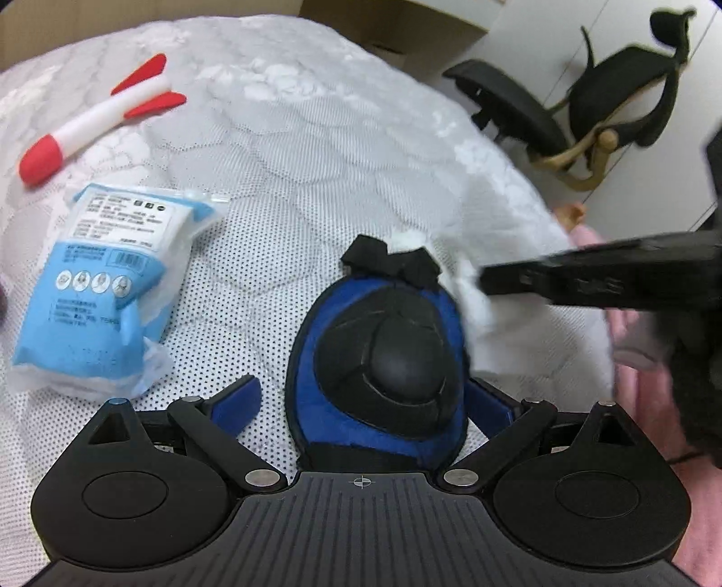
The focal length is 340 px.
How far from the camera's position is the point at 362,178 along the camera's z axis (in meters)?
0.261

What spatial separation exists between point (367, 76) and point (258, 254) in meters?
0.365

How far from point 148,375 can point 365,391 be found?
3.69 inches

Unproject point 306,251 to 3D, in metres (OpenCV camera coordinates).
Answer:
(-0.033, -0.028, 0.203)

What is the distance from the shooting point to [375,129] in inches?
12.36

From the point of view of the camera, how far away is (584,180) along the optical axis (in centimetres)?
75.3

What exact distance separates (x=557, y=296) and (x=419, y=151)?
0.762 feet

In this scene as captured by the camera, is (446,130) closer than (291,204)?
No

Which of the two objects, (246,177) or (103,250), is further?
(246,177)

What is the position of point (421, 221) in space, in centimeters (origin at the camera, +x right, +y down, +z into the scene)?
(4.6, -5.9, 25.4)

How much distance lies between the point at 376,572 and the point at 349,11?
1.701 m

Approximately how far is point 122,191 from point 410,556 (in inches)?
7.18

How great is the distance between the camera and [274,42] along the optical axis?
418 millimetres

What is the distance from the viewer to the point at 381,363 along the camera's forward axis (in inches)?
5.19

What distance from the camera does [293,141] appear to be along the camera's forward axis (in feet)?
0.864

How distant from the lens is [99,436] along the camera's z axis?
2.52 inches

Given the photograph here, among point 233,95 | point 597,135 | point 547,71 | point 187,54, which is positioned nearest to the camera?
point 233,95

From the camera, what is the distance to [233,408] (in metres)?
0.109

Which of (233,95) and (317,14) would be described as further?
(317,14)

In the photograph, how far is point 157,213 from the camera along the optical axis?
13.4cm

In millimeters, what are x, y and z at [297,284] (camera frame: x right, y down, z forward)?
(-36, -7, 188)

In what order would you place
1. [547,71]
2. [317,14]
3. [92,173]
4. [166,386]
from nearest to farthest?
[166,386], [92,173], [547,71], [317,14]

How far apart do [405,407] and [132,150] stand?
0.266 meters
